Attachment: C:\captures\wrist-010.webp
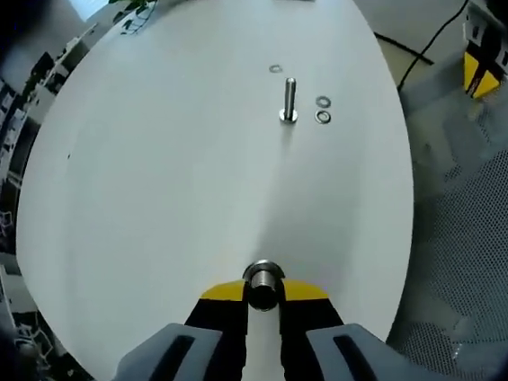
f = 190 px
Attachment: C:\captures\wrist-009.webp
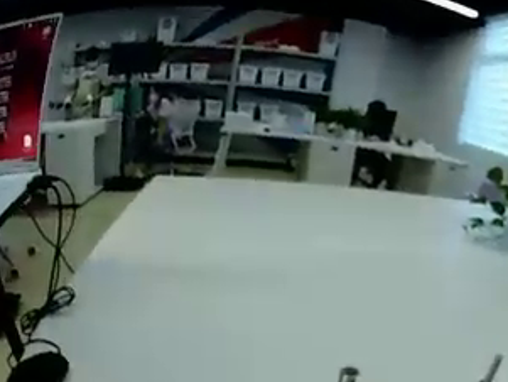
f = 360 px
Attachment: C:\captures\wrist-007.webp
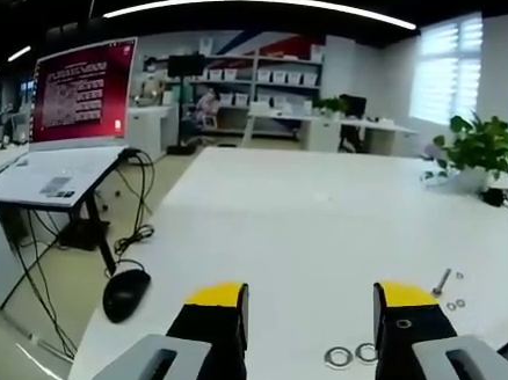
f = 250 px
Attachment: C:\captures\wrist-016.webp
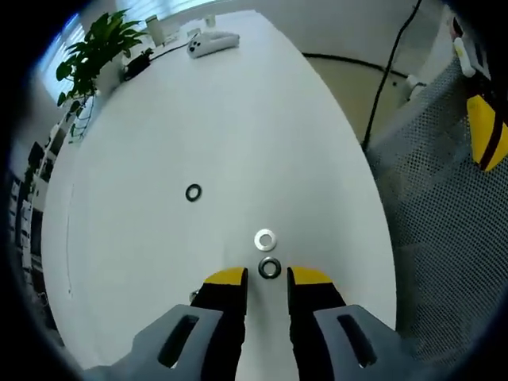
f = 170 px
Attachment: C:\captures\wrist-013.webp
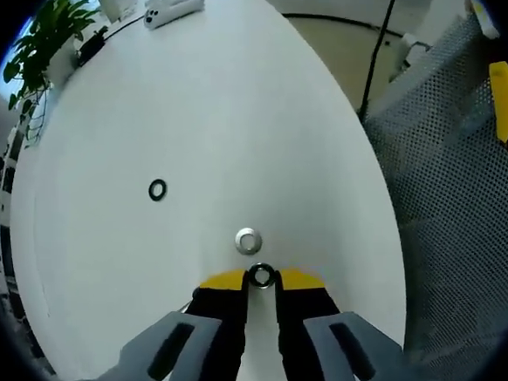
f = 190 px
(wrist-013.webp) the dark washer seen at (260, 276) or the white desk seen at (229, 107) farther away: the white desk
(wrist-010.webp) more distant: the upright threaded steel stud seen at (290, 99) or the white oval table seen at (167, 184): the white oval table
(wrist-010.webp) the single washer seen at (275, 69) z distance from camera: 23.1 cm
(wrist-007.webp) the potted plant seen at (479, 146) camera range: 65.1 cm
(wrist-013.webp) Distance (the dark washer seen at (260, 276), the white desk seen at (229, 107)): 14.6 cm
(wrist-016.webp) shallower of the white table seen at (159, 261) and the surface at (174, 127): the white table seen at (159, 261)
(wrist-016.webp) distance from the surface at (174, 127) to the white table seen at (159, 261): 17.9 cm
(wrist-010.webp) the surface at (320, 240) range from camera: 17.0 cm
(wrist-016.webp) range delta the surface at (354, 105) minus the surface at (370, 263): 101.1 cm
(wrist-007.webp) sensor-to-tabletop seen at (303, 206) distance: 67.0 cm
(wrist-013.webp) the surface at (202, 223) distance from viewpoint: 13.5 cm
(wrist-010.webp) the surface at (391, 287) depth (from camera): 14.7 cm
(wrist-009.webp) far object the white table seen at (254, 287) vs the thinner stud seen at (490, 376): the white table
